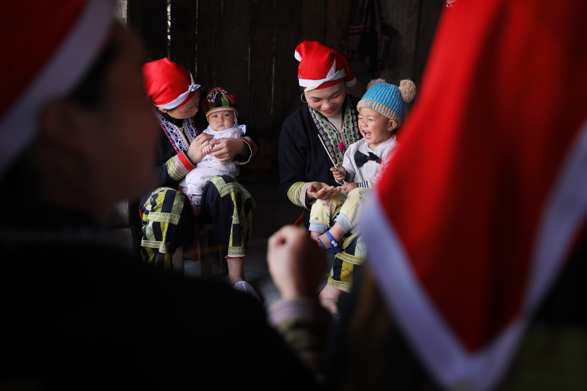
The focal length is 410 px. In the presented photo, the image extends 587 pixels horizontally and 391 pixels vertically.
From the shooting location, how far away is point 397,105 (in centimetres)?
233

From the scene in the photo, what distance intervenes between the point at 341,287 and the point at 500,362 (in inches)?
72.0

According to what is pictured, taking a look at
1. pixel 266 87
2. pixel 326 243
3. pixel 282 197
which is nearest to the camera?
pixel 326 243

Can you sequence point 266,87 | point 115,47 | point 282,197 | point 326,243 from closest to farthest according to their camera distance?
point 115,47 < point 326,243 < point 282,197 < point 266,87

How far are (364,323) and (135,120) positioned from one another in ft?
1.52

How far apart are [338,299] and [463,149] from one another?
73.8 inches

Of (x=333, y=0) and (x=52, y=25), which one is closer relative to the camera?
(x=52, y=25)

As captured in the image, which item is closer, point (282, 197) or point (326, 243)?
point (326, 243)

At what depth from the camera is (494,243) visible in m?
0.52

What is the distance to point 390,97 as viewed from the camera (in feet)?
7.59

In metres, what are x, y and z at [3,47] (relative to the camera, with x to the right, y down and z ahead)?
(-0.37, -0.19, 0.52)

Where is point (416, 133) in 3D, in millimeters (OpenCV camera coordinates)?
(153, -78, 511)

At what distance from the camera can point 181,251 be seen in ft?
8.10

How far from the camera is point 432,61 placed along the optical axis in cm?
54

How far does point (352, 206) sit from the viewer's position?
220cm

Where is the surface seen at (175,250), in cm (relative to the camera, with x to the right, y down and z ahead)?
(-69, 32, 241)

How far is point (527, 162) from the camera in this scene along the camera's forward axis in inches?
19.0

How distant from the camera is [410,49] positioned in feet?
16.8

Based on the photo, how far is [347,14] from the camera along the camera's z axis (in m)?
5.58

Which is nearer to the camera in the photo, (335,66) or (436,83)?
(436,83)

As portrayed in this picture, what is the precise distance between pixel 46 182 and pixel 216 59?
5.14 m

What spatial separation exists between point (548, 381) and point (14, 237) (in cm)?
74
